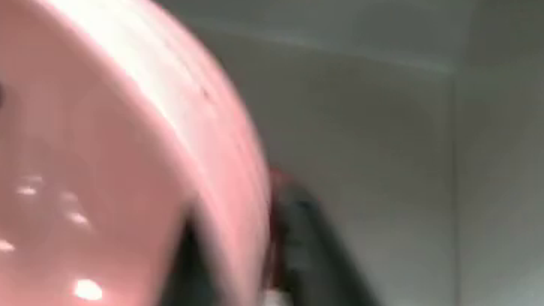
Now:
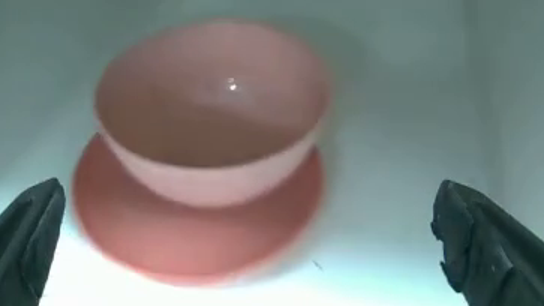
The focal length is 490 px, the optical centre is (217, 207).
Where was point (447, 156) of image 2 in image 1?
[412, 232]
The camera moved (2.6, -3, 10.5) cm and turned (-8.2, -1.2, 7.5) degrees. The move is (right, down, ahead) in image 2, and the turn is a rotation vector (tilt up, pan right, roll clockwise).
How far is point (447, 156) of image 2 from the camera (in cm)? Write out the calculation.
Match in image 1: (412, 232)
Lens distortion: small
Without the rotation = (412, 232) rotated by (8.2, 1.2, -7.5) degrees = (422, 135)
Parallax in x = 422 - 447 = -25 px
Pixels from centre = 422 - 217 = 205 px
Depth = (focal length * move right - pixels from centre * move ahead) / parallax = (490 * 2.6 - 205 * 10.5) / (-25) = (1274 - 2152.5) / (-25) = -878.5 / (-25) = 35.1 cm
